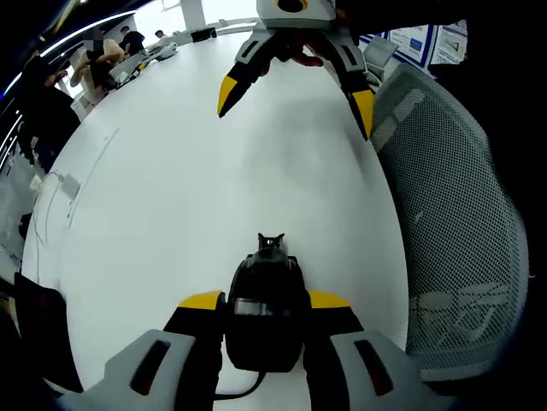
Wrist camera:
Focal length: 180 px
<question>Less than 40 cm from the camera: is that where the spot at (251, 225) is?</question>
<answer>yes</answer>
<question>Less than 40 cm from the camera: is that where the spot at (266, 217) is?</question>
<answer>yes</answer>
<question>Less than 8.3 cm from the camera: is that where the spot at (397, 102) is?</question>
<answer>no</answer>
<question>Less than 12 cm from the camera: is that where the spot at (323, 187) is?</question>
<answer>no</answer>
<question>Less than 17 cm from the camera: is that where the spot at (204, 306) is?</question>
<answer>yes</answer>
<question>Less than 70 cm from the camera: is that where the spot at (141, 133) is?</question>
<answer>yes</answer>
